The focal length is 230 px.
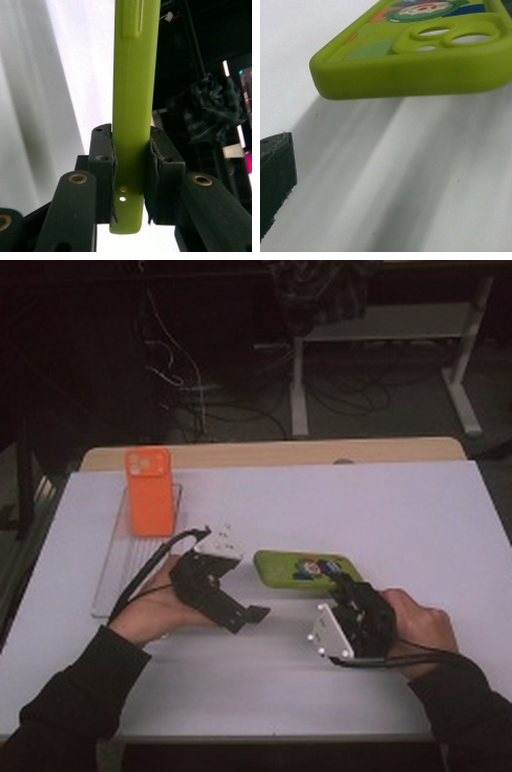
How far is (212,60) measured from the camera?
1.383 metres

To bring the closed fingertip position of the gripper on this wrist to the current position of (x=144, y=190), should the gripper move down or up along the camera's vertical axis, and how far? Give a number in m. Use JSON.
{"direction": "down", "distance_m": 0.020}

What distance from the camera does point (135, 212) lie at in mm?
95

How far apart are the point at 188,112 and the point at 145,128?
101.1 cm

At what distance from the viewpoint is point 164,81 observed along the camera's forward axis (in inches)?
58.33

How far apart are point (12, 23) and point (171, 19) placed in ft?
5.347

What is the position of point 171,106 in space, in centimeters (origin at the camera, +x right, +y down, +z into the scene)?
(21.5, -9.3, 112.2)

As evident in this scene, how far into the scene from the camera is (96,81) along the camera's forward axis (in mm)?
263

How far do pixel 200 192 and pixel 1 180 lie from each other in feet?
0.370

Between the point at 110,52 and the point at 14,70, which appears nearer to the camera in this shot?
the point at 14,70

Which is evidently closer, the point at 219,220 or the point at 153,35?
the point at 219,220

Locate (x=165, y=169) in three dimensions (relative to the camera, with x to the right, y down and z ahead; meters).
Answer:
(0.012, 0.014, 0.075)

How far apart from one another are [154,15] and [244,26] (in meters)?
1.567

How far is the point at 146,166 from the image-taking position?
0.091 metres

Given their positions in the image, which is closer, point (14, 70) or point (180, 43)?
point (14, 70)

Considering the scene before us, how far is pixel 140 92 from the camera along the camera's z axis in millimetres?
84

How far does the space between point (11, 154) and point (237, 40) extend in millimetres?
1512

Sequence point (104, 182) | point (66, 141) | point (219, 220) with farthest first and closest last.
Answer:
1. point (66, 141)
2. point (104, 182)
3. point (219, 220)

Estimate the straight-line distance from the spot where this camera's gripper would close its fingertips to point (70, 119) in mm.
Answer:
102

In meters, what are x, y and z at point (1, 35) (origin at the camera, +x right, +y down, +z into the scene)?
(-0.085, -0.062, 0.147)

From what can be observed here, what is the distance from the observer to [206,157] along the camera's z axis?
1757 millimetres

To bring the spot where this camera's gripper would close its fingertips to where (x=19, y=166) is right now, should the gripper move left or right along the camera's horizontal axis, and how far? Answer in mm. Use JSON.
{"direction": "left", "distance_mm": 66}

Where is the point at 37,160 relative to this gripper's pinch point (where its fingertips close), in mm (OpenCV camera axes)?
(-60, 18, 43)

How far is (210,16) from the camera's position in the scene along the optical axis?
1.485 metres

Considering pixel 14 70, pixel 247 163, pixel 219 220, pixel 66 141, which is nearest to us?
pixel 219 220

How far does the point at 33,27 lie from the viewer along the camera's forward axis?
0.179 metres
